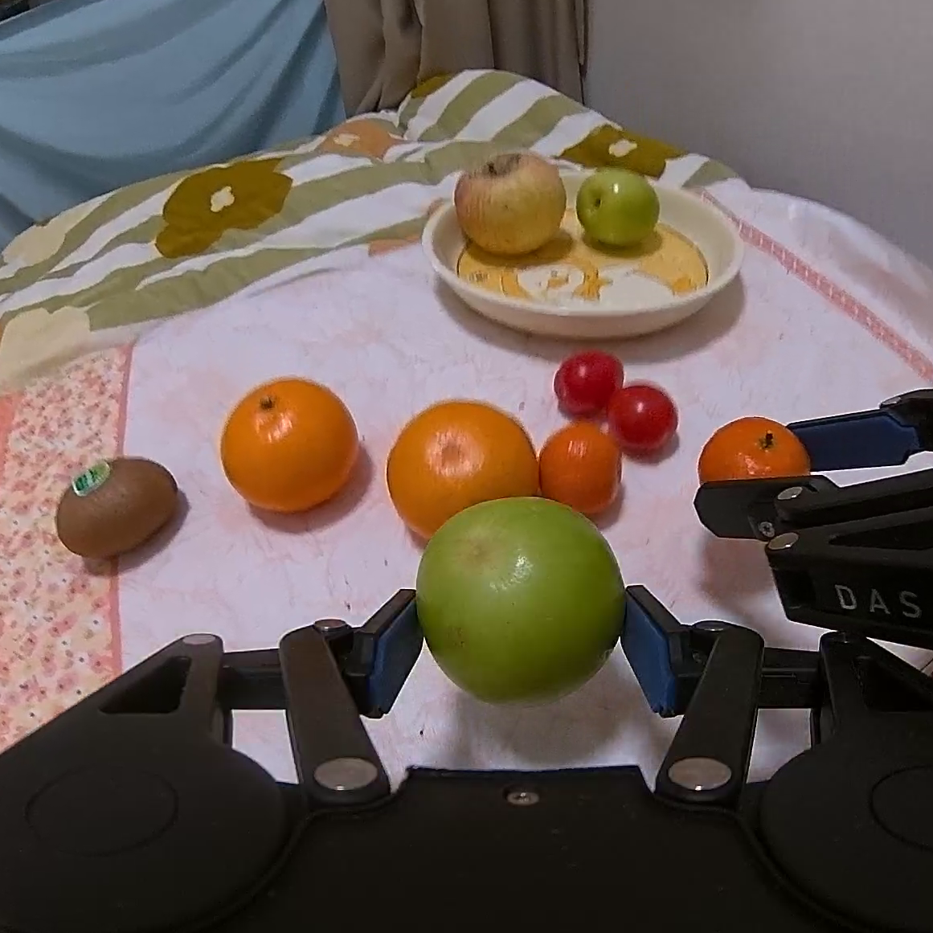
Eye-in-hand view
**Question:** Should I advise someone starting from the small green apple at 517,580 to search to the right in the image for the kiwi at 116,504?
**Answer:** no

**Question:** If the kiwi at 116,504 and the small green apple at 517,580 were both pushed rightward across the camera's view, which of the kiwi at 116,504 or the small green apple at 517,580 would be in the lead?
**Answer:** the small green apple

